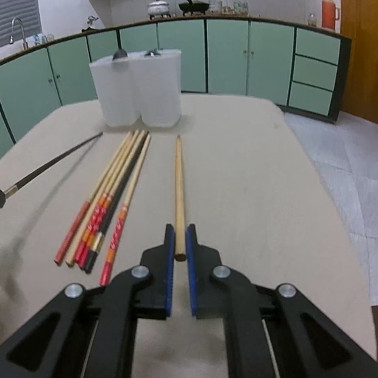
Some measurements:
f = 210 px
Q1. Assess if the spot at [230, 137] is at a larger distance from the camera than the spot at [120, 268].
A1. Yes

Q2. what is distance of the spot at [52, 222] to the camera
A2. Approximately 0.198 m.

Q3. What is the depth value of the spot at [17, 177]?
A3. Approximately 0.261 m.

